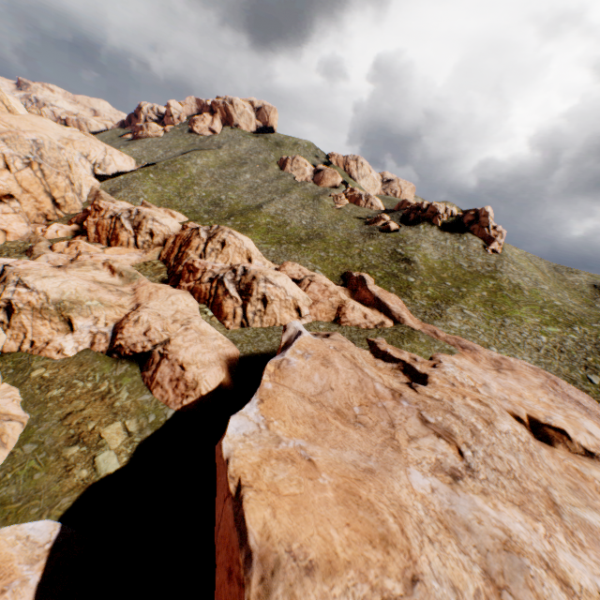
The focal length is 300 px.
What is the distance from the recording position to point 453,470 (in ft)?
55.2

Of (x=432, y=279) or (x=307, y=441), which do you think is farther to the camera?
(x=432, y=279)

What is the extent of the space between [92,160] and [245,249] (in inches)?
2204

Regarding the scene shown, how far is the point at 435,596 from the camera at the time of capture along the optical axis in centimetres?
1023

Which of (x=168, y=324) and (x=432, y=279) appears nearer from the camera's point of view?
(x=168, y=324)

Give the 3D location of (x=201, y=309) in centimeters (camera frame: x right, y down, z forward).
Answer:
(-1274, 127, 3866)

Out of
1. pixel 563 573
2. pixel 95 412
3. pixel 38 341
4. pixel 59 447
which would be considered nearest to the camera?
pixel 563 573

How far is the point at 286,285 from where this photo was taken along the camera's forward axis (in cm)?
4134

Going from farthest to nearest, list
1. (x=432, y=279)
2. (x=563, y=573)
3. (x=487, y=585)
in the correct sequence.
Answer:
(x=432, y=279)
(x=563, y=573)
(x=487, y=585)

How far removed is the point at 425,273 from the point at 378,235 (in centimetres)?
1831

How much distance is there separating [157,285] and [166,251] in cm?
1326

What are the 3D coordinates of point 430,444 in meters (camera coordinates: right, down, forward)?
(8.00, 8.86, 18.34)

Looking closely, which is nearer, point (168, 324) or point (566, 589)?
point (566, 589)

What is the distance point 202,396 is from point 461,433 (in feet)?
65.9

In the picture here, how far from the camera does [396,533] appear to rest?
11.7m

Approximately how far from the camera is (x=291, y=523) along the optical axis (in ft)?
36.6

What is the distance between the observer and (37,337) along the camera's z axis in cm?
3048

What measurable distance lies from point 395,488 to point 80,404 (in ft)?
84.5

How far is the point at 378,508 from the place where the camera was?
41.6 ft

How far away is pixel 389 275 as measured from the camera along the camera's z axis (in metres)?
55.2

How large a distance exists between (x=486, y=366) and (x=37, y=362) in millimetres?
47135

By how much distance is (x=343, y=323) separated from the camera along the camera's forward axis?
40.5m

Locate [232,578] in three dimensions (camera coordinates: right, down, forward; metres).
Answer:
(-2.19, 9.00, 9.68)
